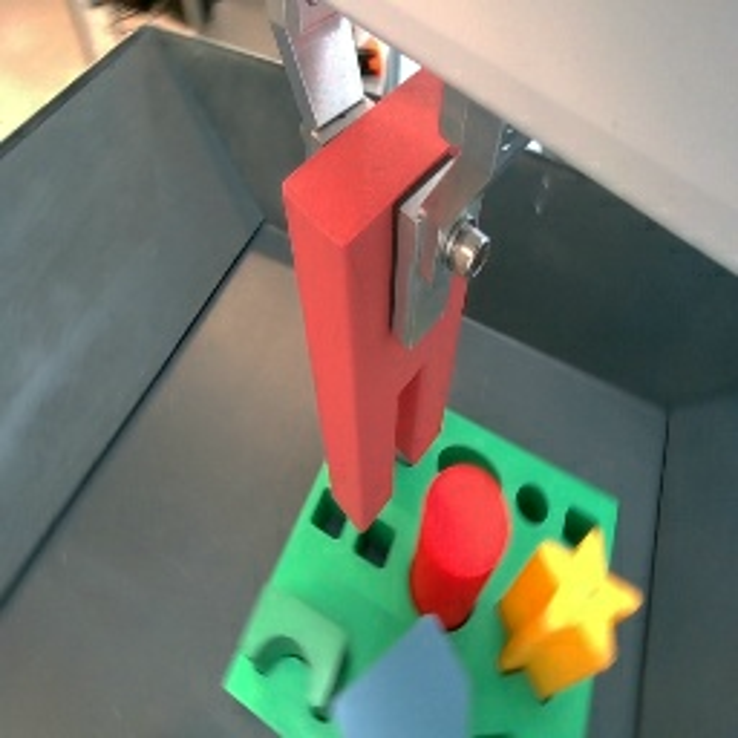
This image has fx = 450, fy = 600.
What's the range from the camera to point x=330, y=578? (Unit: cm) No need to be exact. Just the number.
34
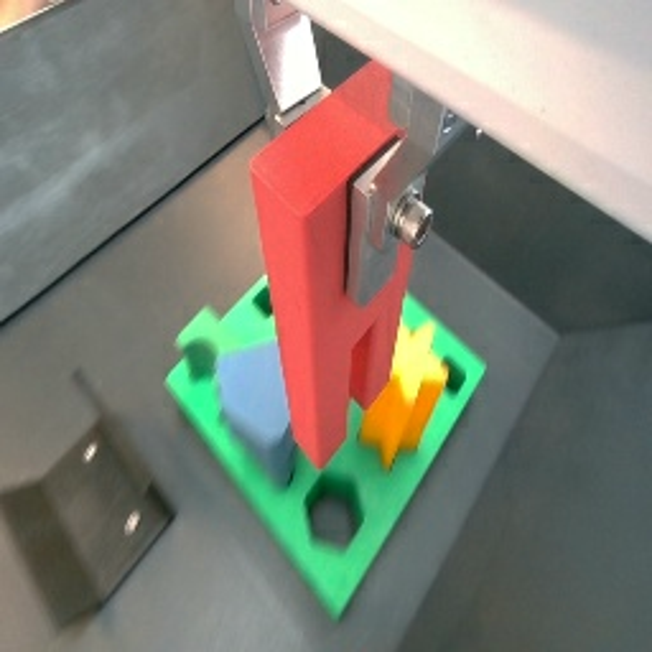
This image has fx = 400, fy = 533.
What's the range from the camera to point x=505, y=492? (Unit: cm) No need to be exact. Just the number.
37
